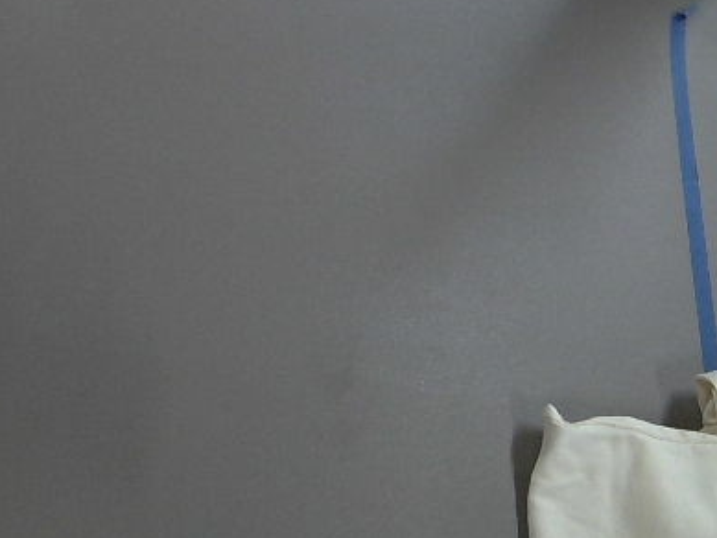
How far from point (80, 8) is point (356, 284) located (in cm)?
15.8

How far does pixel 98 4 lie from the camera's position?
1.149ft

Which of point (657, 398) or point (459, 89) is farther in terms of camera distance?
point (459, 89)

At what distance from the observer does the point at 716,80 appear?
476 millimetres

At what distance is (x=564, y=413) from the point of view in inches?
13.87

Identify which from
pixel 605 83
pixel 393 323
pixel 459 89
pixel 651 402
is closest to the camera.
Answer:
pixel 393 323

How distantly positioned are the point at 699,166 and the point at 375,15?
0.183 meters

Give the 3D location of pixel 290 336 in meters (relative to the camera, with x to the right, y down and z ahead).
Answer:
(-0.026, 0.025, 0.320)

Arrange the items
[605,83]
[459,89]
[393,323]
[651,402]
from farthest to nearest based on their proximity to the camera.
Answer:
[605,83], [459,89], [651,402], [393,323]

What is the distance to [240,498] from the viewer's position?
0.289 m

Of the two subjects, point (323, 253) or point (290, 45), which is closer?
point (323, 253)

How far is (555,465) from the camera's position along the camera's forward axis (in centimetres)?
33.5

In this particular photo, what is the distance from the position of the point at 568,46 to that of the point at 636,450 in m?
0.209

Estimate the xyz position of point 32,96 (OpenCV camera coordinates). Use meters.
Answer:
(-0.123, -0.065, 0.323)

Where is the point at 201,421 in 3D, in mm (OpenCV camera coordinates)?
(-54, 53, 295)

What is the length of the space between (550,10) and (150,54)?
0.215 m

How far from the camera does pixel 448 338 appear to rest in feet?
1.134

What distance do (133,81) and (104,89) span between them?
0.013 m

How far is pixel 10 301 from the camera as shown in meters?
0.288

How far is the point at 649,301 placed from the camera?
393 mm

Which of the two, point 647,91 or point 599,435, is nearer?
point 599,435

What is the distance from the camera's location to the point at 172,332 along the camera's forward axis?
11.97 inches

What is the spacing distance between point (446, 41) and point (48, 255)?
0.709 feet
